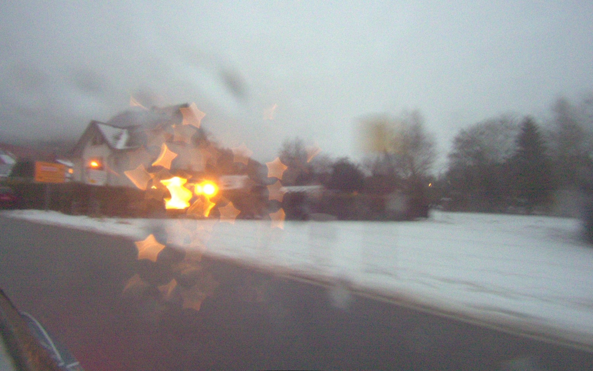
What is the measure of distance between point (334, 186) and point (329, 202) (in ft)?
28.2

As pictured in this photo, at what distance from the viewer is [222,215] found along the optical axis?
26320 mm

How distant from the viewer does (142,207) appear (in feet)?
75.0

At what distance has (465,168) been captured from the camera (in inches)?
1831

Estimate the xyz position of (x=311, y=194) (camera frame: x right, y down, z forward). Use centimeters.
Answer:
(169, 84, 2716)

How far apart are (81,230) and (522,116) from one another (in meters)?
49.9

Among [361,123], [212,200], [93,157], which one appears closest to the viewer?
[361,123]

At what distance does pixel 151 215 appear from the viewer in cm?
2330

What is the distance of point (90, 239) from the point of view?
9381 millimetres

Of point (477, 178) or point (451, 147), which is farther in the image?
point (451, 147)

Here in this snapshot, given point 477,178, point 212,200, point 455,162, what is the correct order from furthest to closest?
point 455,162 > point 477,178 > point 212,200

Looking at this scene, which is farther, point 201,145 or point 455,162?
point 455,162

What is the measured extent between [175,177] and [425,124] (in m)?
26.3

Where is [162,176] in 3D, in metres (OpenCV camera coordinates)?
(-12.42, -0.72, 29.66)

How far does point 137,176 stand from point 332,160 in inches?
814

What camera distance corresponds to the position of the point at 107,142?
97.4 ft

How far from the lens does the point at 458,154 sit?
1884 inches

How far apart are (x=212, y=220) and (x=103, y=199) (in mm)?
7846

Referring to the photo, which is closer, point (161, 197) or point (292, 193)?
point (161, 197)

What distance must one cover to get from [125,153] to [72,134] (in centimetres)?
1094

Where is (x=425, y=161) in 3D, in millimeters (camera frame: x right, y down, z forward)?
(14054, -2307, 32355)

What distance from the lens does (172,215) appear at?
79.9 feet

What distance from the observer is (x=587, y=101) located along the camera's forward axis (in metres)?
20.7
